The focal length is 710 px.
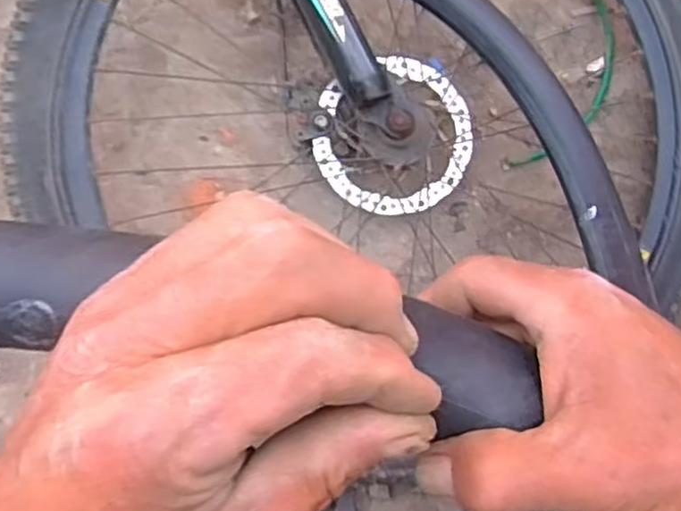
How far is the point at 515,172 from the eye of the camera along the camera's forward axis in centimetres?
73.8

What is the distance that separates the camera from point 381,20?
32.35 inches

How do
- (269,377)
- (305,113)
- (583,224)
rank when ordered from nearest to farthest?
(269,377), (583,224), (305,113)

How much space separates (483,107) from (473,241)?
152mm

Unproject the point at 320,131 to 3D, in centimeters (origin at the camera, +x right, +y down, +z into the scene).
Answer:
(-1.4, -12.0, 70.7)

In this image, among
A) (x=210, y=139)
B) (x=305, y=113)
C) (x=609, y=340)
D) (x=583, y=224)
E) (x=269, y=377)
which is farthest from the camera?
(x=210, y=139)

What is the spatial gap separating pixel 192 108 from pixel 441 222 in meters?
0.30

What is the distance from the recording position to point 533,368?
0.763 ft

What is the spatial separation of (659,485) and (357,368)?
0.322ft

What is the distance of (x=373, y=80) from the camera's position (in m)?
0.60

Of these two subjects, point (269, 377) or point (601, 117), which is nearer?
point (269, 377)

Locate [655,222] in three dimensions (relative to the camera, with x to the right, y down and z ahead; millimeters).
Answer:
(312, -32, 657)

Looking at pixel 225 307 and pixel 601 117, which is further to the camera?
pixel 601 117

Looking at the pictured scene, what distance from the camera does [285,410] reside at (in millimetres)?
180

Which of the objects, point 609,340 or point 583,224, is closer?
point 609,340

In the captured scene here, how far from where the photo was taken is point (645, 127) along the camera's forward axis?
27.83 inches

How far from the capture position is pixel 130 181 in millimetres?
822

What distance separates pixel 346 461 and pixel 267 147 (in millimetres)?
626

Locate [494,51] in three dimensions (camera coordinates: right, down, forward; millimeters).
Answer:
(136, -181, 607)

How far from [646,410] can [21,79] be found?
1.990ft

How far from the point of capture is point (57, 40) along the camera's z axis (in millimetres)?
666

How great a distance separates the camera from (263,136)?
80.4 cm
